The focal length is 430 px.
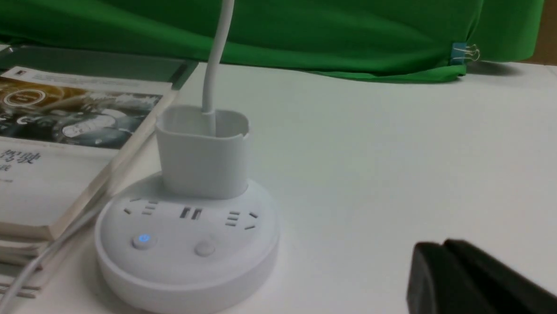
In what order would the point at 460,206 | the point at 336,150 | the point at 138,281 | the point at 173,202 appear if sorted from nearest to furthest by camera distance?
the point at 138,281
the point at 173,202
the point at 460,206
the point at 336,150

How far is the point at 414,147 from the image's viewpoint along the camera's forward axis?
475mm

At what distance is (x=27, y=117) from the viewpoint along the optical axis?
0.41 meters

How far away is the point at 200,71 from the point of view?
0.63m

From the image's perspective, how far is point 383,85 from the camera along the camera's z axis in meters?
0.61

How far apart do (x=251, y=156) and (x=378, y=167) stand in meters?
0.13

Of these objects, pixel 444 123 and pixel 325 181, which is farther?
pixel 444 123

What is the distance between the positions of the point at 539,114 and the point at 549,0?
0.702 ft

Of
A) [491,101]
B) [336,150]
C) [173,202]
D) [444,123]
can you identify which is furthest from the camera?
[491,101]

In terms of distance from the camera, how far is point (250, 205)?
33.3 cm

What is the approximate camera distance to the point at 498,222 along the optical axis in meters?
0.38

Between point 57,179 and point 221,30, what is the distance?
6.70 inches

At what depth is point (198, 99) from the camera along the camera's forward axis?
0.55 metres

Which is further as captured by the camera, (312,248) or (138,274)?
(312,248)

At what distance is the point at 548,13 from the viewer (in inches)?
25.64

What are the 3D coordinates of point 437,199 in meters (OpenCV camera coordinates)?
(0.149, 0.040, 0.399)

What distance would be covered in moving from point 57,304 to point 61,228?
50 millimetres

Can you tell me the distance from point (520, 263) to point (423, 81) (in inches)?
13.73

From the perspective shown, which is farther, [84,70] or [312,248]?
[84,70]

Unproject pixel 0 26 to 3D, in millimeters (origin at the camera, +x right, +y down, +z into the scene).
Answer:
(-417, -196, 651)

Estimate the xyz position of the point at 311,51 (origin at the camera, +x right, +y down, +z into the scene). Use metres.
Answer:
(0.049, -0.159, 0.645)

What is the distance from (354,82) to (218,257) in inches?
15.75

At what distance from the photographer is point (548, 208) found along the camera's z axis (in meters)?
0.39
